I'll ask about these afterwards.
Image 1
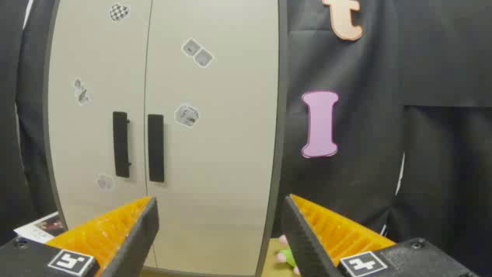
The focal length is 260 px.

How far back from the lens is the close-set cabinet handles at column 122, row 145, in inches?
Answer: 16.9 inches
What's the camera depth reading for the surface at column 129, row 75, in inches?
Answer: 16.1 inches
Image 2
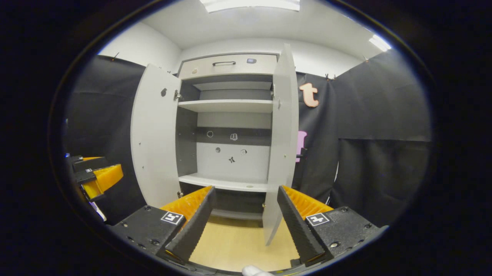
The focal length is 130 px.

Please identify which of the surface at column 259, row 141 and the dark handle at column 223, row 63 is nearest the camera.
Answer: the dark handle at column 223, row 63
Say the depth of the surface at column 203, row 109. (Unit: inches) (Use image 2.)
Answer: 10.1 inches
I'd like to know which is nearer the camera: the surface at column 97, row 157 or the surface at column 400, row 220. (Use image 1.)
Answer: the surface at column 97, row 157
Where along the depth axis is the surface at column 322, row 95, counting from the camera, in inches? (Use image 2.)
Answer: 14.1 inches
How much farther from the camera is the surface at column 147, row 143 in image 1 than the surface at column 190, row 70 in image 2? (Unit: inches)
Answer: 9.7 inches
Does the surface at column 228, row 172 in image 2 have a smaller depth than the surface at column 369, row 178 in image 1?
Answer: yes
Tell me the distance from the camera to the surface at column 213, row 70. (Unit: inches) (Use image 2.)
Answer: 7.2 inches
